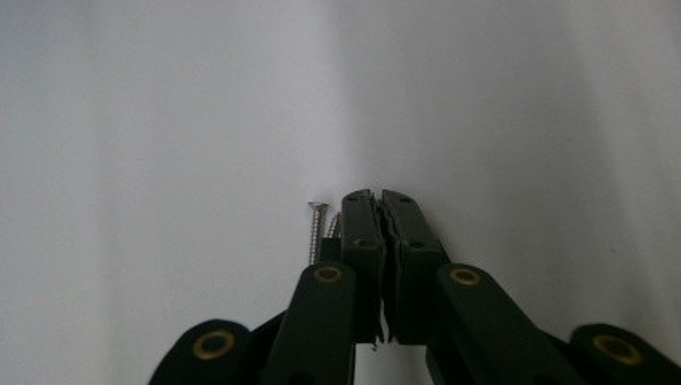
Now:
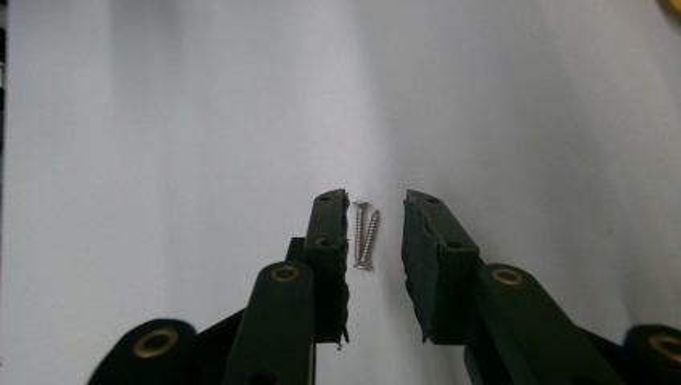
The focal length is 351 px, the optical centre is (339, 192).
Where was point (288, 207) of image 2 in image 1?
[231, 205]
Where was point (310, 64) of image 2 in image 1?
[263, 23]
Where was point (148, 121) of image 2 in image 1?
[50, 86]
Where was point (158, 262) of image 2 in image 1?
[63, 271]
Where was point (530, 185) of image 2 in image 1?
[525, 185]
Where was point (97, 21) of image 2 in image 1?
out of view
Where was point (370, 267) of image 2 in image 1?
hidden
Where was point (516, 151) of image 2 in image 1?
[510, 143]
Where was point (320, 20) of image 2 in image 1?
out of view
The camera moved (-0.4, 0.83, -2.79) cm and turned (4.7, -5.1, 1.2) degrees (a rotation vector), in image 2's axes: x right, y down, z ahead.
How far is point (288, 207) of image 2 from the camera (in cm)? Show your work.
Match in image 1: (231, 205)
Lens distortion: small
Without the rotation = (231, 205) rotated by (-4.7, 5.1, -1.2) degrees = (264, 235)
Parallax in y = 235 - 207 = 28 px
Pixels from centre = 235 - 192 = 43 px
Depth = (focal length * move down - pixels from centre * move ahead) / parallax = (351 * 0.83 - 43 * (-2.79)) / 28 = (291.33 - (-119.97)) / 28 = 411.3 / 28 = 14.7 cm
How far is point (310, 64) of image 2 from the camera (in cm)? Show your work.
Match in image 1: (263, 23)
Lens distortion: small
Without the rotation = (263, 23) rotated by (-4.7, 5.1, -1.2) degrees = (294, 61)
Parallax in x = 294 - 310 = -16 px
Pixels from centre = 294 - 339 = -45 px
Depth = (focal length * move right - pixels from centre * move ahead) / parallax = (351 * (-0.4) - (-45) * (-2.79)) / (-16) = (-140.4 - 125.55) / (-16) = -265.95 / (-16) = 16.6 cm
